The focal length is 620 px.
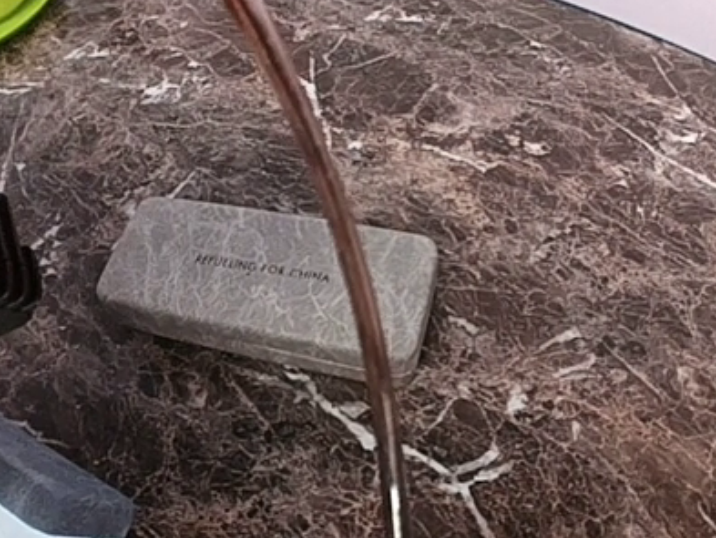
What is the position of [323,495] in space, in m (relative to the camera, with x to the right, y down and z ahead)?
(-0.016, 0.098, 0.260)

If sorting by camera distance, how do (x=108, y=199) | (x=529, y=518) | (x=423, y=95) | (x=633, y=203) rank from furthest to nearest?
1. (x=423, y=95)
2. (x=108, y=199)
3. (x=633, y=203)
4. (x=529, y=518)

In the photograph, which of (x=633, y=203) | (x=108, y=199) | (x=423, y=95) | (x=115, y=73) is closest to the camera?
(x=633, y=203)

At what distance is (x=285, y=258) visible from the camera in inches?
11.41

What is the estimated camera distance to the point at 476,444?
26.8 cm

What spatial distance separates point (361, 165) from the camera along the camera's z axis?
1.203 ft

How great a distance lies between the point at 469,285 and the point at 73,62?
14.61 inches

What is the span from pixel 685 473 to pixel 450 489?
111mm

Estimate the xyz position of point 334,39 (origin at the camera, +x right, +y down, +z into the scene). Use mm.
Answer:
(-19, -169, 440)

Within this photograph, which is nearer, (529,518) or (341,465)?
(529,518)

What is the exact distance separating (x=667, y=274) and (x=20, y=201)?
1.318 feet

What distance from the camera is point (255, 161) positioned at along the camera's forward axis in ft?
1.23

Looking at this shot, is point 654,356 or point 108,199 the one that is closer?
point 654,356

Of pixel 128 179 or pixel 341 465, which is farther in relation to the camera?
pixel 128 179

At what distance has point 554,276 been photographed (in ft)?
1.03

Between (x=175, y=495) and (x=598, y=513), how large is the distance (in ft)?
0.62

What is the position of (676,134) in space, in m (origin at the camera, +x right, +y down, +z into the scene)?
(0.208, -0.092, 0.368)

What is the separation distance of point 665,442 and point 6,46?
60.1 cm

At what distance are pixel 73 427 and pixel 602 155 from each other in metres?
0.34

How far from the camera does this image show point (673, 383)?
0.28 meters

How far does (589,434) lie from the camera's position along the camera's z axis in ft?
0.87

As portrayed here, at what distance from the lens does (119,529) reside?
0.745 ft

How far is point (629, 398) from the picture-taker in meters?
0.27
